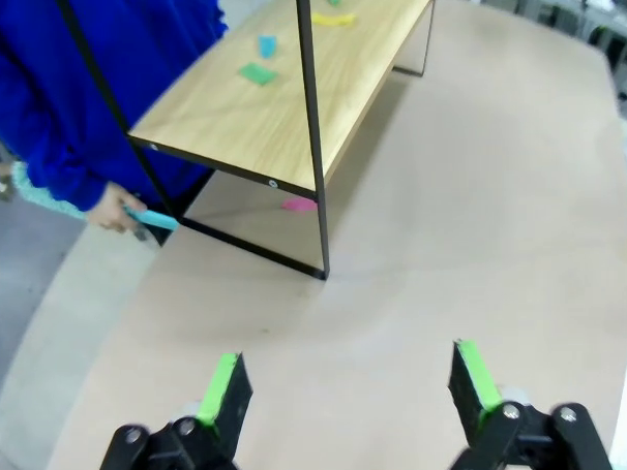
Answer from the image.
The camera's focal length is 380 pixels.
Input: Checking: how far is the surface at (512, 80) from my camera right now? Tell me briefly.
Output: The surface at (512, 80) has a depth from the camera of 57.5 centimetres.
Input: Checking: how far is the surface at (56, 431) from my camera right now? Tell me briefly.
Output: The surface at (56, 431) has a depth from the camera of 113.4 centimetres.
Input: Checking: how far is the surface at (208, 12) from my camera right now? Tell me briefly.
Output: The surface at (208, 12) has a depth from the camera of 57.1 centimetres.
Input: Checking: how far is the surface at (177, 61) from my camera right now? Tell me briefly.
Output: The surface at (177, 61) has a depth from the camera of 52.7 centimetres.
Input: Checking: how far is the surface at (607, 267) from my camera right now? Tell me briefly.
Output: The surface at (607, 267) has a depth from the camera of 38.8 centimetres.
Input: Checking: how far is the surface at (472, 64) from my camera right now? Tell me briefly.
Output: The surface at (472, 64) has a depth from the camera of 59.8 centimetres.
